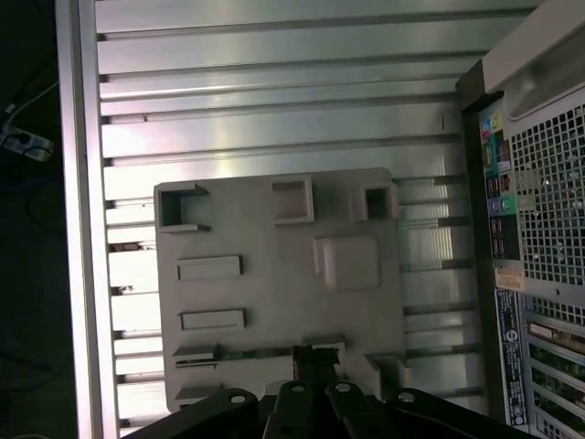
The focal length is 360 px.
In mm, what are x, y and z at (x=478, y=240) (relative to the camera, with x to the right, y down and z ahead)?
(167, 14, 320)

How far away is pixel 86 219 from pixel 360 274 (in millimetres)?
269

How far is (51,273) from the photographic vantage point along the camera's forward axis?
1138 millimetres

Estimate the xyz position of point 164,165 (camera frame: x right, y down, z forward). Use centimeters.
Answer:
(-11.7, -5.5, 33.4)

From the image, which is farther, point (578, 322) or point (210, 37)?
point (210, 37)

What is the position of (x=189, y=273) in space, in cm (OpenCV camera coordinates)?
(-8.8, 4.2, 31.4)

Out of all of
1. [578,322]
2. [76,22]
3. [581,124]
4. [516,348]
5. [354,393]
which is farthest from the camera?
[76,22]

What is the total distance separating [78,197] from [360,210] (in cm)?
25.5

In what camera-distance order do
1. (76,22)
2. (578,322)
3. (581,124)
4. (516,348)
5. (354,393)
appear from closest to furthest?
(354,393) → (581,124) → (578,322) → (516,348) → (76,22)

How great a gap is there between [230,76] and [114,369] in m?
0.291

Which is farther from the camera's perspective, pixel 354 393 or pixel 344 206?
pixel 344 206

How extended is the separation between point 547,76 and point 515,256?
0.134 metres

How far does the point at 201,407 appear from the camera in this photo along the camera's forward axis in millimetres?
104

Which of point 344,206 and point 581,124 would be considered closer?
point 581,124

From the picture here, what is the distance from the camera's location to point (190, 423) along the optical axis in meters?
0.094

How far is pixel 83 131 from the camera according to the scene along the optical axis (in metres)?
0.335

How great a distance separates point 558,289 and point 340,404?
21.7 centimetres

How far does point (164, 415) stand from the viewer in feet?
1.065

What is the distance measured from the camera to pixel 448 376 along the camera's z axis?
13.09 inches

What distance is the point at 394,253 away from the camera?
1.083 feet

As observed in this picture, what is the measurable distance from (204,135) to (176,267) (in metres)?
0.123

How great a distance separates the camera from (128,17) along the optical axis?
1.114 feet

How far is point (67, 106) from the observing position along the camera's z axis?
33.2 cm
